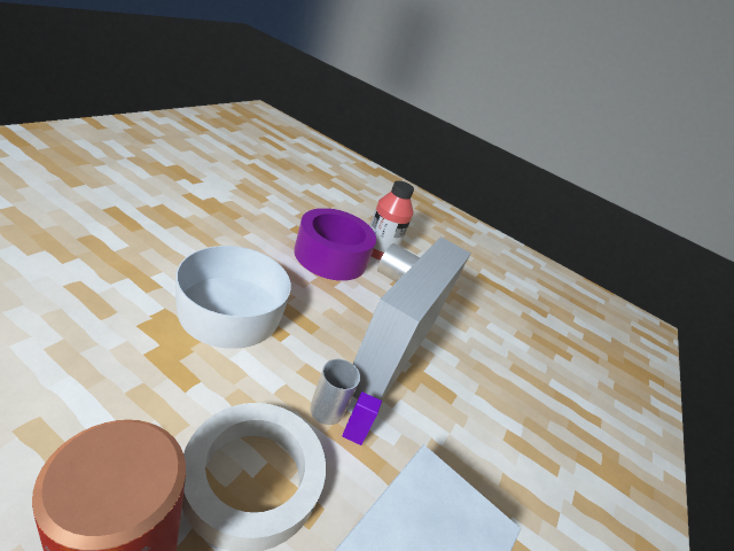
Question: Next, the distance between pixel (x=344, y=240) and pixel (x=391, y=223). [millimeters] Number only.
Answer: 78

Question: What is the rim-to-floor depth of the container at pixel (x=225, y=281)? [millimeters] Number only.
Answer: 44

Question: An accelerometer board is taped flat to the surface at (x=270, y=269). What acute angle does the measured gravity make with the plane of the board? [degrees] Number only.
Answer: 2

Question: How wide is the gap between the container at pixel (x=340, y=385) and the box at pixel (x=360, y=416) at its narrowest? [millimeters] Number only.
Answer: 6

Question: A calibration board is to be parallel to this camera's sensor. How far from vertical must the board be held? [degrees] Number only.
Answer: 34

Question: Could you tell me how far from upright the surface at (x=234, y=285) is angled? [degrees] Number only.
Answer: 89

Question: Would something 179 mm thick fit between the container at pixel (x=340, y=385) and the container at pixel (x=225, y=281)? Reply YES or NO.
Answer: NO.

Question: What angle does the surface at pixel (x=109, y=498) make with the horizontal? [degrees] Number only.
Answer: 0

